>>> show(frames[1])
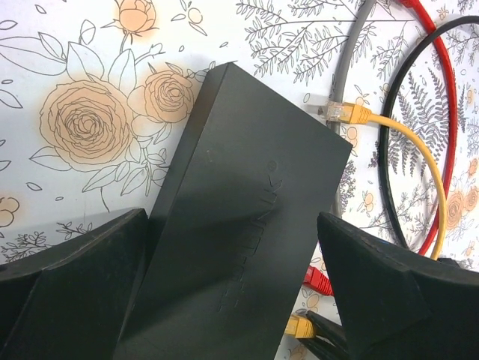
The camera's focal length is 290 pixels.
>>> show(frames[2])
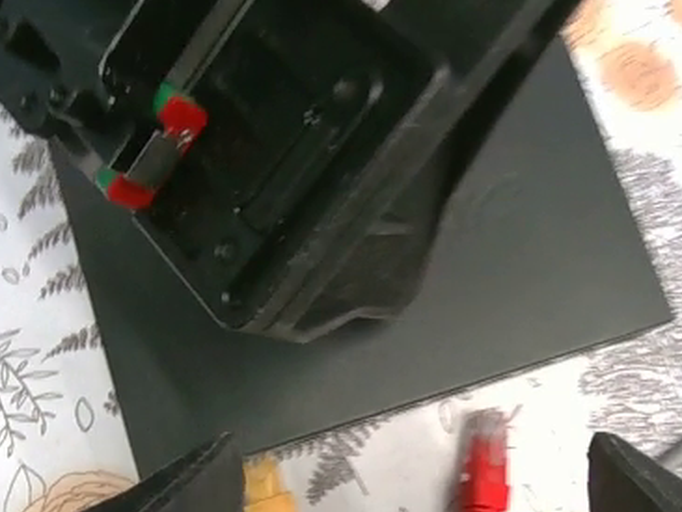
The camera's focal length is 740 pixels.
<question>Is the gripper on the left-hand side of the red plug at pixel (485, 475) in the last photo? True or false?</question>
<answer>True</answer>
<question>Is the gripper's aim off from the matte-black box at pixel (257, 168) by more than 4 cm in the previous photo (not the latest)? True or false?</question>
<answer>False</answer>
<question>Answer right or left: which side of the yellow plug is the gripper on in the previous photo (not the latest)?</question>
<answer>Left</answer>
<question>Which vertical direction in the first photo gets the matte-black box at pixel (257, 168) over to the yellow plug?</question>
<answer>Down</answer>
